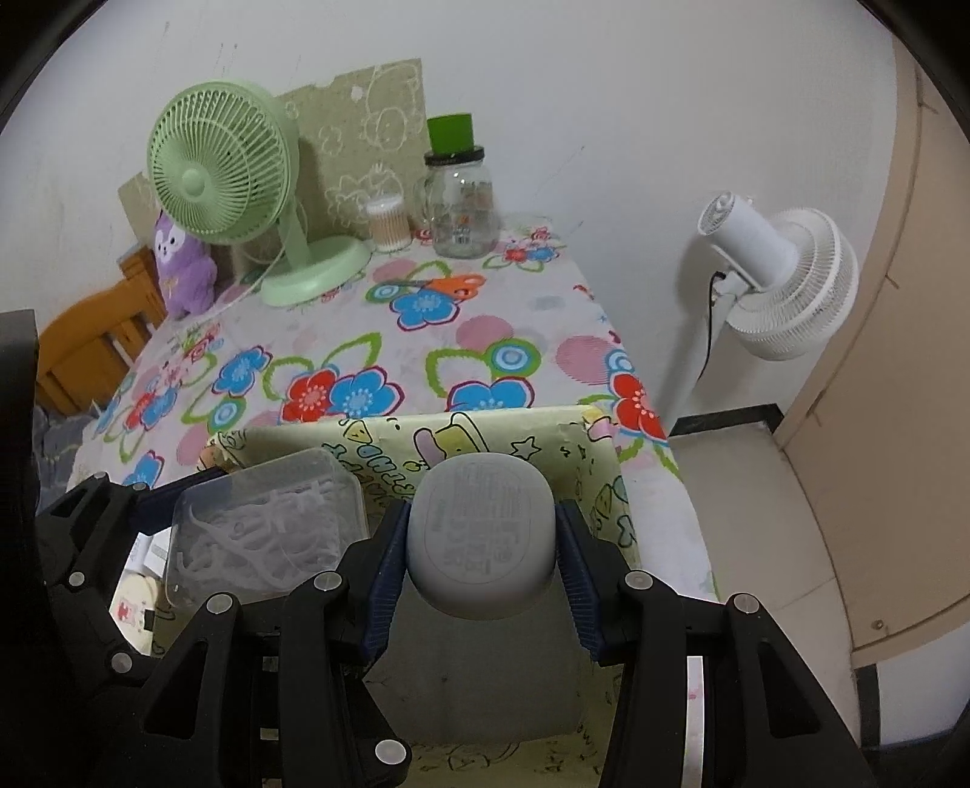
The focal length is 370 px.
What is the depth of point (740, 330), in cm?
49.2
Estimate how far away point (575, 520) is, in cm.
10.2
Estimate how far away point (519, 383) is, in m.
0.301
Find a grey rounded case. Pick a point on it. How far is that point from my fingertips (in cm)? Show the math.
Where the fingertips would meet: at (485, 518), depth ≈ 12.9 cm
Grey rounded case: at (482, 540), depth ≈ 10.0 cm
Forward = object depth − fingertip depth = 10.0 − 12.9 = -2.9 cm
Right of the fingertips ≈ -0.1 cm
Down from the fingertips ≈ -0.2 cm
Distance = √(forward² + right² + down²) = √((-2.9)² + (-0.1)² + (-0.2)²) = 2.9 cm
